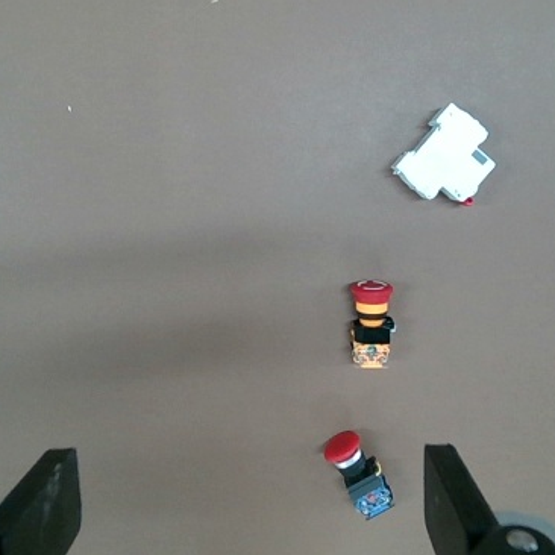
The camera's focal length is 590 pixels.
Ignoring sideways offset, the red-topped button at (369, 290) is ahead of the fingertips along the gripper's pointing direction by 14.6in.
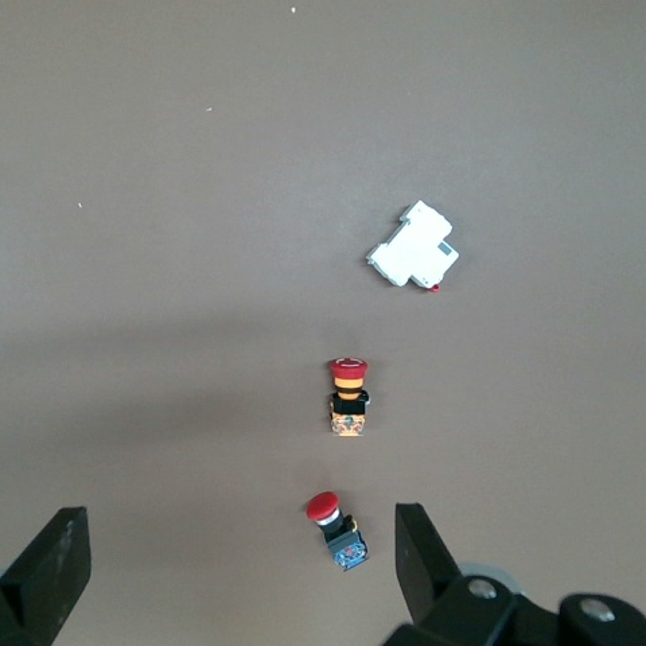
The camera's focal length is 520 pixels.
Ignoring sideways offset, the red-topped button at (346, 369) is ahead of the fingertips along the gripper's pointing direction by 14.5in.
